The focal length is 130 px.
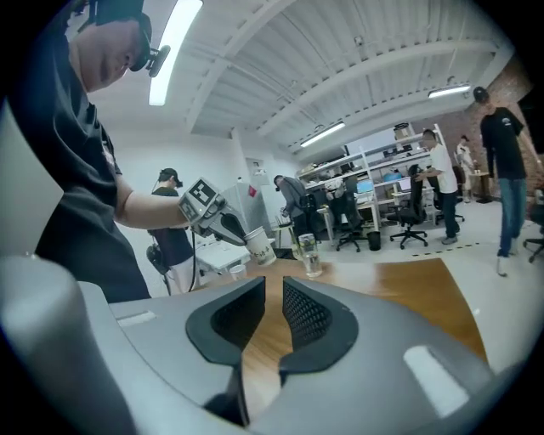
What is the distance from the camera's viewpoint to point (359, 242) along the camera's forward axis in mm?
2160

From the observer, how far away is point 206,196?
0.27 m

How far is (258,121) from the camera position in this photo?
2334 mm

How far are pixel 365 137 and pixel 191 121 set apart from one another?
14.755 ft

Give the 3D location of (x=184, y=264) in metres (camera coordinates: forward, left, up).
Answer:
(0.915, 0.762, -0.441)

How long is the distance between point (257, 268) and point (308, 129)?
3.62 meters

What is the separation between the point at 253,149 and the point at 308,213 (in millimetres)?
1810

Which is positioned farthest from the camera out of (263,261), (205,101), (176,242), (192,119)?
(192,119)

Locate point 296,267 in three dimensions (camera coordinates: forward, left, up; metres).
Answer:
(0.600, -0.106, -0.269)

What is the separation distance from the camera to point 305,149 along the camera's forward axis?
3869 mm

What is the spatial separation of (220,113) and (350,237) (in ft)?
10.70

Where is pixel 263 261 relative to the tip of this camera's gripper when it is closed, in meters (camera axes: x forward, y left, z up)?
(0.216, 0.024, -0.074)

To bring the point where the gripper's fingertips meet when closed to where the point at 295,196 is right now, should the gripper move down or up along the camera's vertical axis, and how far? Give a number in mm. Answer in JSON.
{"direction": "up", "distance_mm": 268}

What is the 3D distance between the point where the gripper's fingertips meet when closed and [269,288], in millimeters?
450

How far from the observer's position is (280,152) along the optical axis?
3.56 m

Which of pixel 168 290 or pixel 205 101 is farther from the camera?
pixel 205 101

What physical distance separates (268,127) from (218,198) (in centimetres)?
280.2

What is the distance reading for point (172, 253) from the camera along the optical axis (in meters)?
0.86

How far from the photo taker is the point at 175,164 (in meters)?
1.58

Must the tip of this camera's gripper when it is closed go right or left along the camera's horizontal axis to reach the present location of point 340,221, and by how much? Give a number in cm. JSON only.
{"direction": "right", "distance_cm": 111.6}

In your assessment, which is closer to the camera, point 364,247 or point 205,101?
point 205,101

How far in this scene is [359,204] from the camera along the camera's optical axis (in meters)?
2.05

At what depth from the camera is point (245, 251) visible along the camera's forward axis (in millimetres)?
1034

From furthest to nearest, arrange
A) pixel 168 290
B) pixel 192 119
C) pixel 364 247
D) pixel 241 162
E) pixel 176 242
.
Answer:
pixel 241 162, pixel 364 247, pixel 192 119, pixel 168 290, pixel 176 242

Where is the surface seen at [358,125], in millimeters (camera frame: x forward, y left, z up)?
(2676, -2230, 2339)

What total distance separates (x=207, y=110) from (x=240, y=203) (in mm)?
1703
